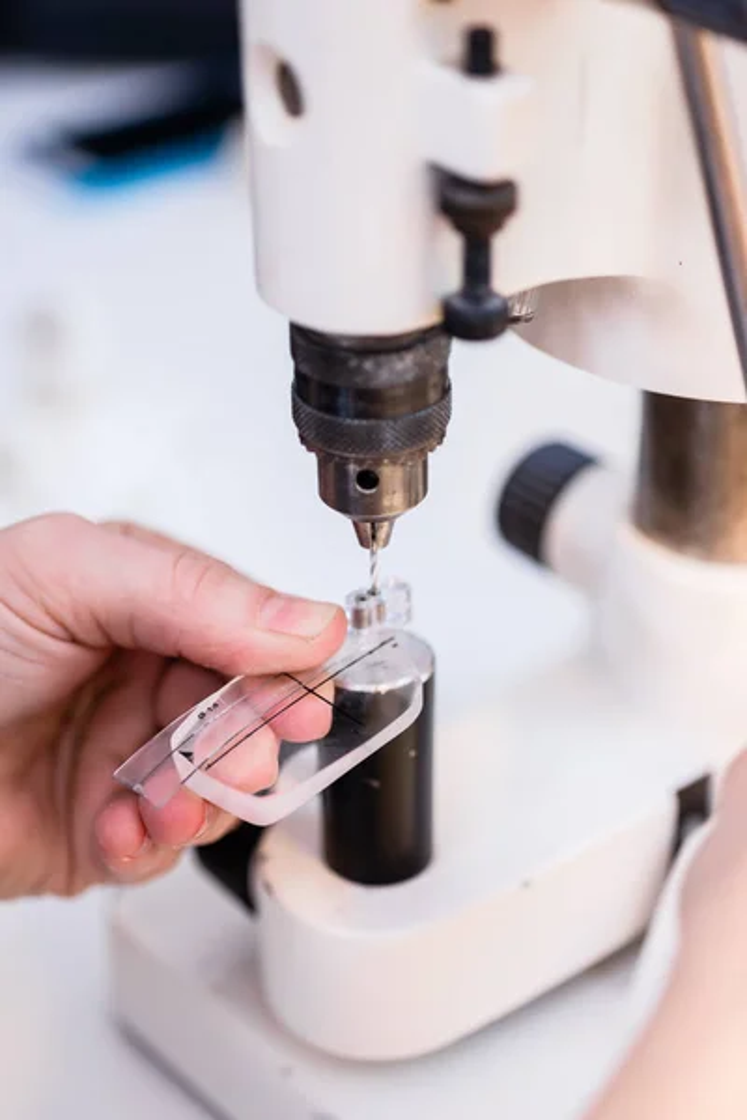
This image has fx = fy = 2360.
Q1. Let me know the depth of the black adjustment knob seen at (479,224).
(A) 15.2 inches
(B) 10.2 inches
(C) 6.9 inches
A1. (A)

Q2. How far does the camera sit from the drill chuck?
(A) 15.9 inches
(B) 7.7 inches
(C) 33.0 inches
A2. (A)

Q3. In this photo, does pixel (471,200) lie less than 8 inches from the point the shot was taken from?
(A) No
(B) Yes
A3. (A)

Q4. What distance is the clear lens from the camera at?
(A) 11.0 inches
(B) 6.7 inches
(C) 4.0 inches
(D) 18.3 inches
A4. (D)

